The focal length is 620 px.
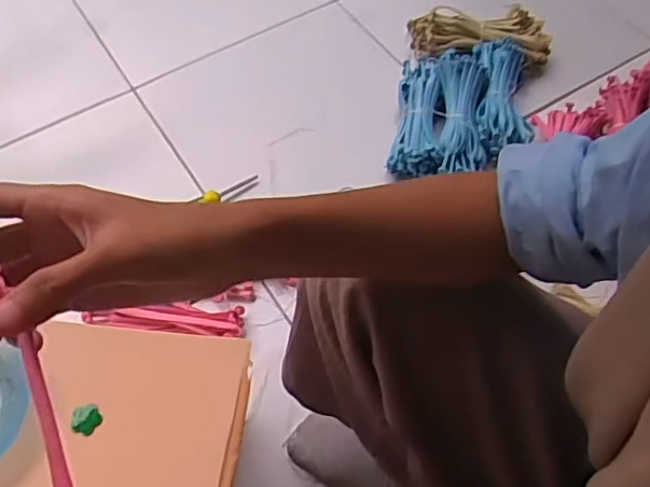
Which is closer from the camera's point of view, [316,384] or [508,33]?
[316,384]

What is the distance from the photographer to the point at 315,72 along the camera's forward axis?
112.4cm

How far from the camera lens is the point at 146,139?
101.0 cm

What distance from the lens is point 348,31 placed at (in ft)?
3.595

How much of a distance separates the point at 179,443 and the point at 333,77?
0.810m

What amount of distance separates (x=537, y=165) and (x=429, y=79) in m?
0.571

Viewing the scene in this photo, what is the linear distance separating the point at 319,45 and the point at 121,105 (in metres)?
0.359

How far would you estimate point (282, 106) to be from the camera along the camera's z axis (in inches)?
44.80

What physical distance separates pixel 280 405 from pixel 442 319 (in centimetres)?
36.1

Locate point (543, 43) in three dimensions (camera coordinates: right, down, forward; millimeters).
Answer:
(337, -308, 960)

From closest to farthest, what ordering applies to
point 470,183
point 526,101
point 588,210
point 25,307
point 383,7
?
1. point 25,307
2. point 588,210
3. point 470,183
4. point 526,101
5. point 383,7

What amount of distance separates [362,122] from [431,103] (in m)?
0.307

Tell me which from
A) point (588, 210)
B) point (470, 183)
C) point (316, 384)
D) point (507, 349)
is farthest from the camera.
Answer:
point (316, 384)

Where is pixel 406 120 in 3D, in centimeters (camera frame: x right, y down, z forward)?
(11.8, -17.7, 89.7)

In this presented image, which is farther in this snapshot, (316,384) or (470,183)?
(316,384)

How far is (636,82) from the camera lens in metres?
0.881

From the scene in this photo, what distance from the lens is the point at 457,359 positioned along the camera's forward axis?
442 mm

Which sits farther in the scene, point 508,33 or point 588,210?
point 508,33

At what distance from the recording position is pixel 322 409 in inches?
23.92

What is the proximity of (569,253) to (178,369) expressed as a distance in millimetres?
311

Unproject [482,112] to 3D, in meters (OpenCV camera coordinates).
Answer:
(0.226, -0.188, 0.894)

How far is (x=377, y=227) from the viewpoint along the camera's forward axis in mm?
336

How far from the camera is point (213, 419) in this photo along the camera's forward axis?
19.03 inches
